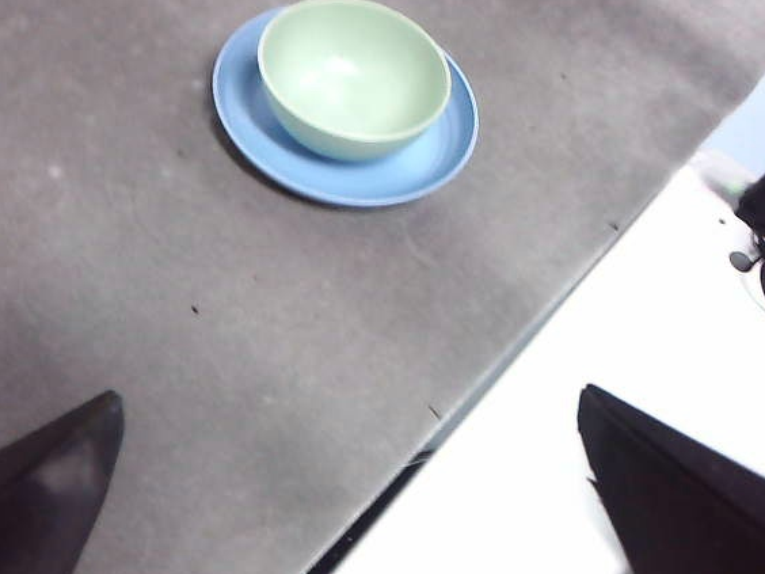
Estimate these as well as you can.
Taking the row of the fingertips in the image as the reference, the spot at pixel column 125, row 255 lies above it.
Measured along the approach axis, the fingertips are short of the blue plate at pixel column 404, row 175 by 34 cm.
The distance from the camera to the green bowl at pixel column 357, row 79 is 50 cm.
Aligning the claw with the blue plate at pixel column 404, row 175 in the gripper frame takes 4 cm right and 3 cm down.
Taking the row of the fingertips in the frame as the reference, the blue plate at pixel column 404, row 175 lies above it.
